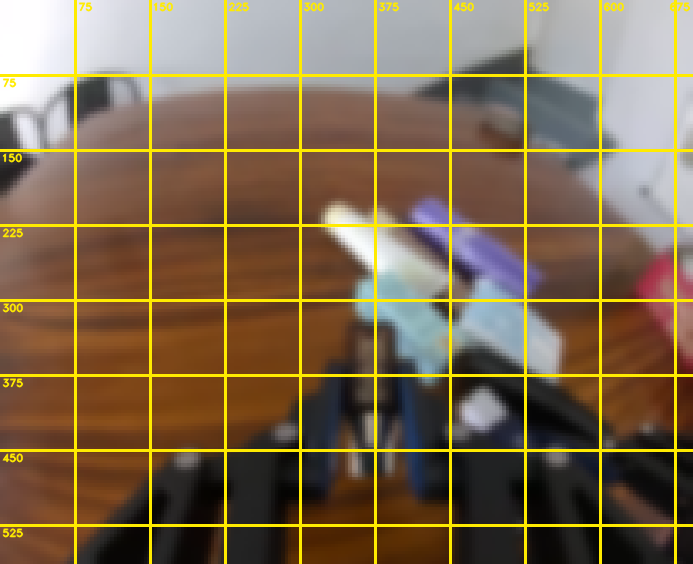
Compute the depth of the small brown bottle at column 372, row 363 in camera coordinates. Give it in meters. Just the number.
0.114
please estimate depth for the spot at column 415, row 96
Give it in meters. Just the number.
0.670
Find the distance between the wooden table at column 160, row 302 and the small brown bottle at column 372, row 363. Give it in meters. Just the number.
0.144
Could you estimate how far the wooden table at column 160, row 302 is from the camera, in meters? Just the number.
0.183
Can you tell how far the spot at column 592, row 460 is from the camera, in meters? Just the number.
0.099
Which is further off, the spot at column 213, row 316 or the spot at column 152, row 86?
spot at column 152, row 86
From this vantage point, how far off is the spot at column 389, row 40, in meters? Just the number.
1.427
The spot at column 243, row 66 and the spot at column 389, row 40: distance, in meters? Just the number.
0.799
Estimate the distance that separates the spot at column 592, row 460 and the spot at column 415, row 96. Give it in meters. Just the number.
0.769
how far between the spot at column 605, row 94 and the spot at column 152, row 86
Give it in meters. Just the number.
2.391
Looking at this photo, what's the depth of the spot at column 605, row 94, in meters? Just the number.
1.052
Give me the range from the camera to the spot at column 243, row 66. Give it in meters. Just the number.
1.421
